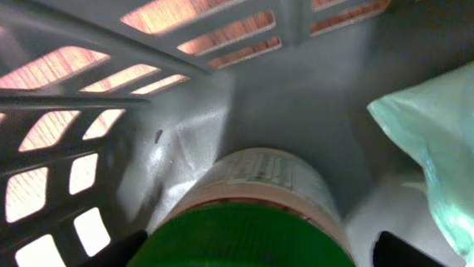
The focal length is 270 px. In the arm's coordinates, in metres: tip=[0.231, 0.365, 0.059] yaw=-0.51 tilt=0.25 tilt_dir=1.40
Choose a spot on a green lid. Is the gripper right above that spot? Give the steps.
Green lid: pixel (237, 250)
Spot straight below the gripper: (264, 203)
Offset right in the picture ≈ -0.001 m
Offset up in the picture ≈ 0.020 m, after correcting for the viewing angle (in raw pixels, the point is below the landing spot)
Picture right, in the arm's axes = (cos(yaw), sin(yaw)) = (cos(-0.51), sin(-0.51)) = (0.873, -0.488)
Picture up, in the arm's axes = (-sin(yaw), cos(yaw)) = (0.488, 0.873)
Move = offset right × picture right + offset up × picture up = -0.001 × (0.873, -0.488) + 0.020 × (0.488, 0.873) = (0.009, 0.018) m
Target = tip + move = (0.231, 0.365) + (0.009, 0.018) = (0.240, 0.383) m
Distance to move = √(0.009² + 0.018²) = 0.02012 m
Lined up (within 0.02 m)? 0.02012 ≥ 0.02, so no
